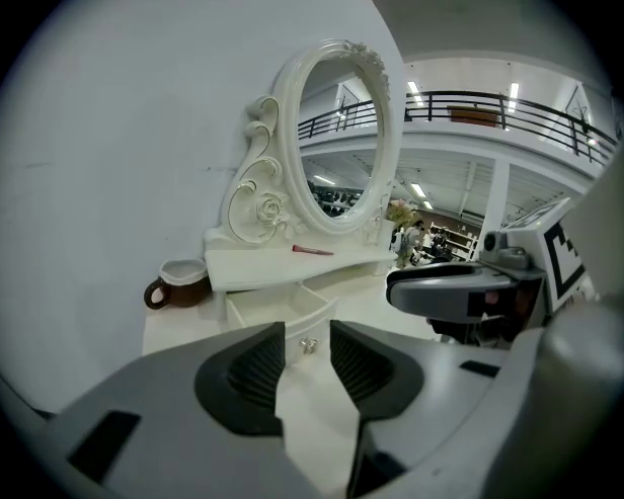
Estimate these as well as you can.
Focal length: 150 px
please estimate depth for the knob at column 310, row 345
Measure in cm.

roughly 17.9 centimeters

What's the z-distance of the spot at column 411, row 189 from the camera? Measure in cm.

roughly 380.3 centimeters

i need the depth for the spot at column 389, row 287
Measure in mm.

roughly 117 millimeters

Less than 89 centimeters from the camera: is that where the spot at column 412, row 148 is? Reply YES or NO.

NO

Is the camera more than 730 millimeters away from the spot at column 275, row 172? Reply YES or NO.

NO

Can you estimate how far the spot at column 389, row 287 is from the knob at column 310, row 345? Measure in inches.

roughly 5.1 inches

